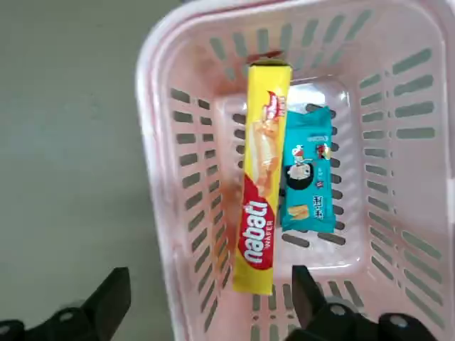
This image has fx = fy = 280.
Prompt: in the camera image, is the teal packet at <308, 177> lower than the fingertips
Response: no

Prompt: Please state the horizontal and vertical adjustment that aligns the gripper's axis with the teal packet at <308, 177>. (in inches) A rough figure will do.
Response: right 3 inches and up 1 inch

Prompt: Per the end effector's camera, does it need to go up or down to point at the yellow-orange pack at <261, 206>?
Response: up

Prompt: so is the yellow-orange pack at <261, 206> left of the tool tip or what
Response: no

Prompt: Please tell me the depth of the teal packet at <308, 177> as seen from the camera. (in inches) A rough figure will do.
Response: around 11 inches

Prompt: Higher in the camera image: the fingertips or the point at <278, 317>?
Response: the fingertips

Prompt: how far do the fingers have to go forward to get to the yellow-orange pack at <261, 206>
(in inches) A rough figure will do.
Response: around 3 inches

